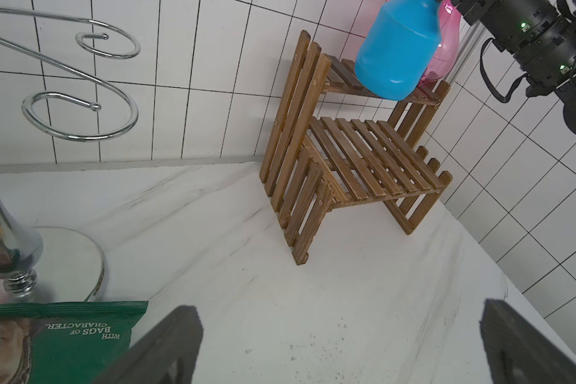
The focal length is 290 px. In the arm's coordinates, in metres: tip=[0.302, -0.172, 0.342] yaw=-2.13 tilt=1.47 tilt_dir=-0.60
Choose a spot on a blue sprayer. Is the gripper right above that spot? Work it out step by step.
Blue sprayer: at (398, 47)
Going straight down, the gripper lands: below the image
Offset right in the image ≈ 0.082 m
Offset up in the image ≈ 0.318 m
Image right, in the arm's axes = (cos(yaw), sin(yaw)) = (cos(-2.13), sin(-2.13)) = (-0.531, -0.848)
Image up, in the arm's axes = (-sin(yaw), cos(yaw)) = (0.848, -0.531)
Move = offset right × image right + offset up × image up = 0.082 × (-0.531, -0.848) + 0.318 × (0.848, -0.531) = (0.226, -0.238) m
New position = tip + move = (0.302, -0.172) + (0.226, -0.238) = (0.528, -0.410) m
Length of the move = √(0.226² + (-0.238)²) = 0.328 m
Lined up (within 0.02 m)? 0.328 ≥ 0.02, so no
